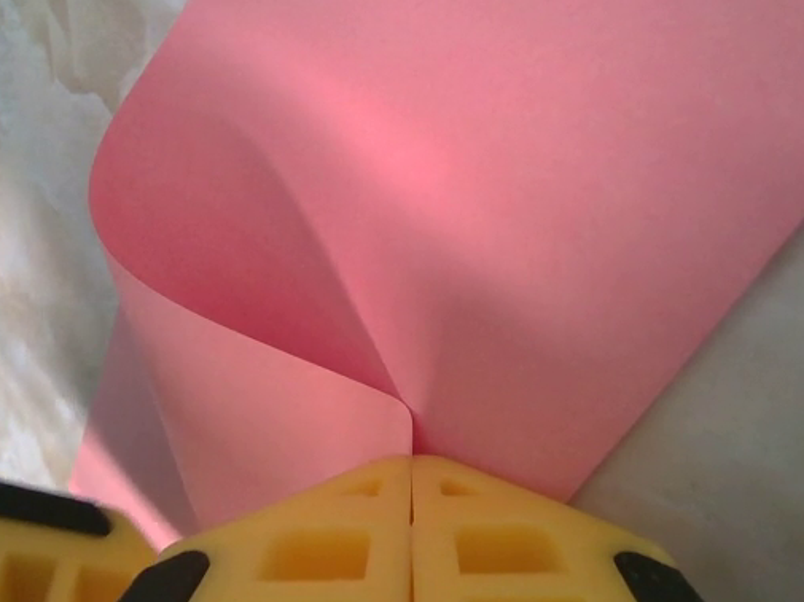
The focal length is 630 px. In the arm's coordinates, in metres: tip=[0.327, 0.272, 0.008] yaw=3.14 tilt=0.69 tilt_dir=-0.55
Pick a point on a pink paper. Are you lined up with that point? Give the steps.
Pink paper: at (473, 129)
Going straight down, the gripper lands at: (417, 485)
Offset right in the picture ≈ 0.012 m
Offset up in the picture ≈ 0.051 m
Picture right, in the arm's axes = (cos(yaw), sin(yaw)) = (cos(3.14), sin(3.14)) = (-1.000, 0.002)
Picture up, in the arm's axes = (-sin(yaw), cos(yaw)) = (-0.002, -1.000)
Move = offset right × picture right + offset up × picture up = 0.012 × (-1.000, 0.002) + 0.051 × (-0.002, -1.000) = (-0.012, -0.051) m
Goal = tip + move = (0.327, 0.272) + (-0.012, -0.051) = (0.315, 0.221) m
Distance to move = √((-0.012)² + (-0.051)²) = 0.052 m
Lined up (within 0.02 m)? 0.052 ≥ 0.02, so no
